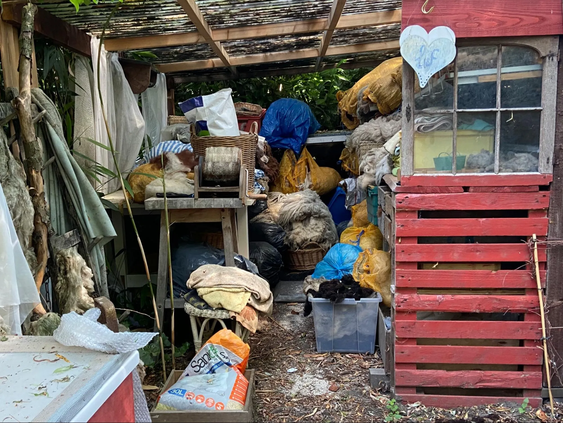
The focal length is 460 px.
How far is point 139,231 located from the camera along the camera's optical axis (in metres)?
4.62

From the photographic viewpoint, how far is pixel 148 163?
413 cm

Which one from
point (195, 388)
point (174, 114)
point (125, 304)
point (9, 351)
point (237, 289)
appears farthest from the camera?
point (174, 114)

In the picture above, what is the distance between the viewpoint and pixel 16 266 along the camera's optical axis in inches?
84.1

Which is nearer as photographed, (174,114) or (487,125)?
(487,125)

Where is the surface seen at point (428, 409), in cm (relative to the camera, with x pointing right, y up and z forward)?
(93, -125, 291)

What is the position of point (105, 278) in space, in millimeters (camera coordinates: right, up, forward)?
(-1179, -450, 3098)

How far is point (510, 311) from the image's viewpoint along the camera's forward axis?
2.81 m

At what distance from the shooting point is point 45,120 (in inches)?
103

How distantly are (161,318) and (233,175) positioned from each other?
1270 mm

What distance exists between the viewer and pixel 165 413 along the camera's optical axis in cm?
249

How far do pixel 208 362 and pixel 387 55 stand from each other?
5.13 m

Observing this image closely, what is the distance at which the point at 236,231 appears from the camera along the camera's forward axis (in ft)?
13.3

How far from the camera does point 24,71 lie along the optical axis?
8.11 feet

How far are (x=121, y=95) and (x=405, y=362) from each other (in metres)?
3.13

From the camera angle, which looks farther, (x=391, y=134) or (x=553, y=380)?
(x=391, y=134)

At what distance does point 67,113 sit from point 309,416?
8.84ft

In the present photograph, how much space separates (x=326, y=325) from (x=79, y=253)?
191 cm

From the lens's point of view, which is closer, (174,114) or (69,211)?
(69,211)

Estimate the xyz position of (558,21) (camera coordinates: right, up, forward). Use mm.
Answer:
(1509, 1038, 2523)

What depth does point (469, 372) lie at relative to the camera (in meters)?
2.89

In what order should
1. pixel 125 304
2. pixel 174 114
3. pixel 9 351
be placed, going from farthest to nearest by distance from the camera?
1. pixel 174 114
2. pixel 125 304
3. pixel 9 351

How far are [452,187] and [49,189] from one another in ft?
7.82
